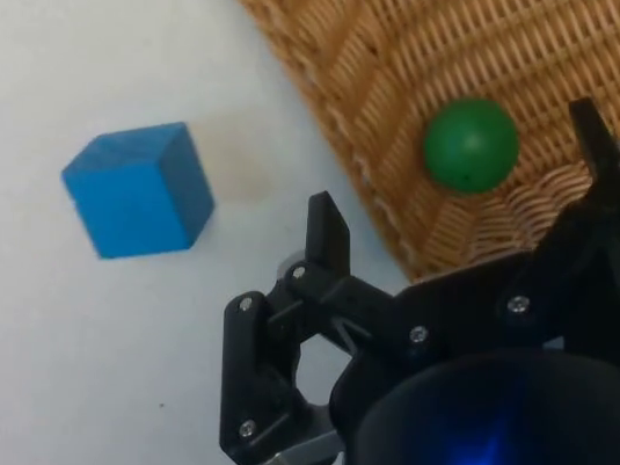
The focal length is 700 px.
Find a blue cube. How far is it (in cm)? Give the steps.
Location: (137, 184)
Endpoints: (76, 202), (206, 182)
Size in pixels = sqrt((206 - 76)^2 + (202 - 182)^2) = 132 px
Real size ≈ 6.6 cm
Depth = focal length * real size / size in pixels = 700 * 6.6 / 132 = 35.0 cm
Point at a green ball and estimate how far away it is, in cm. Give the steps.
Location: (472, 142)
Endpoints: (424, 146), (518, 146)
Size in pixels = 518 - 424 = 94 px
Real size ≈ 4.4 cm
Depth = focal length * real size / size in pixels = 700 * 4.4 / 94 = 32.8 cm
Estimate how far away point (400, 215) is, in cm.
32.8
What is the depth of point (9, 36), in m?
0.352
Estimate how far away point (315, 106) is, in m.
0.296
